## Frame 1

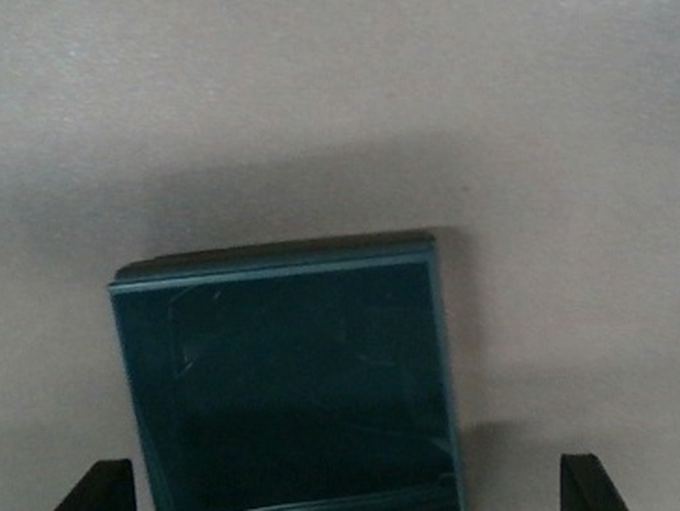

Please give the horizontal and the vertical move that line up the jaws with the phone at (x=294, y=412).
left by 1.1 cm / up by 1.6 cm
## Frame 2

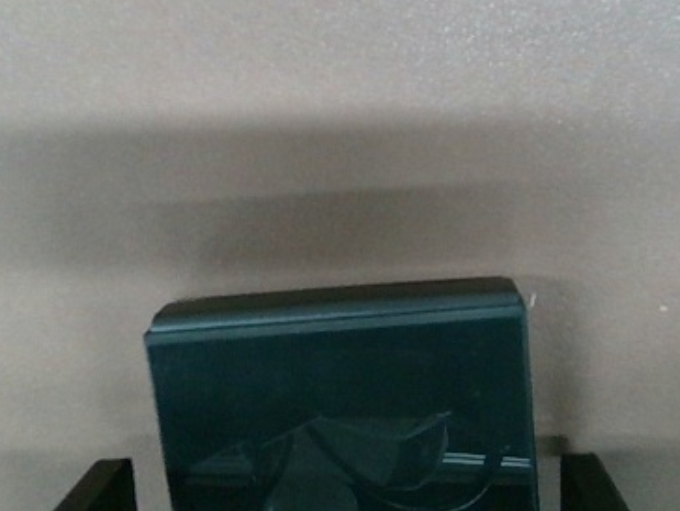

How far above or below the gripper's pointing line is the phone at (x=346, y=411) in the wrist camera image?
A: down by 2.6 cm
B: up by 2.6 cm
B
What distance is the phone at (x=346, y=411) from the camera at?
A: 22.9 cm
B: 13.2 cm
B
